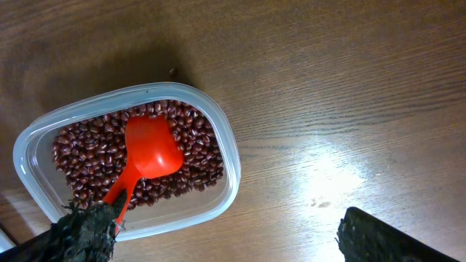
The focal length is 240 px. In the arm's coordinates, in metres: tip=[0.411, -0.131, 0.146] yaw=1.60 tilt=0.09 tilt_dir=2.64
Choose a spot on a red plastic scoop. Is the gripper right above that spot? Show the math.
Red plastic scoop: at (156, 156)
Spot straight below the gripper: (226, 141)
Error right in the picture ≈ -0.054 m
Error up in the picture ≈ -0.017 m
Picture right, in the arm's axes = (cos(yaw), sin(yaw)) = (cos(1.60), sin(1.60)) = (-0.029, 1.000)
Picture up, in the arm's axes = (-sin(yaw), cos(yaw)) = (-1.000, -0.029)
Move = error right × picture right + error up × picture up = -0.054 × (-0.029, 1.000) + (-0.017) × (-1.000, -0.029) = (0.019, -0.054) m
Goal = tip + move = (0.411, -0.131) + (0.019, -0.054) = (0.430, -0.185) m
Distance to move = √(0.019² + (-0.054)²) = 0.057 m
Lined up (within 0.02 m)? 0.057 ≥ 0.02, so no
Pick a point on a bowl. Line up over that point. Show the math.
Bowl: at (177, 213)
Spot straight below the gripper: (226, 141)
Error right in the picture ≈ -0.042 m
Error up in the picture ≈ -0.074 m
Picture right, in the arm's axes = (cos(yaw), sin(yaw)) = (cos(1.60), sin(1.60)) = (-0.029, 1.000)
Picture up, in the arm's axes = (-sin(yaw), cos(yaw)) = (-1.000, -0.029)
Move = error right × picture right + error up × picture up = -0.042 × (-0.029, 1.000) + (-0.074) × (-1.000, -0.029) = (0.075, -0.040) m
Goal = tip + move = (0.411, -0.131) + (0.075, -0.040) = (0.486, -0.171) m
Distance to move = √(0.075² + (-0.040)²) = 0.085 m
Already lined up (within 0.02 m)? 0.085 ≥ 0.02, so no
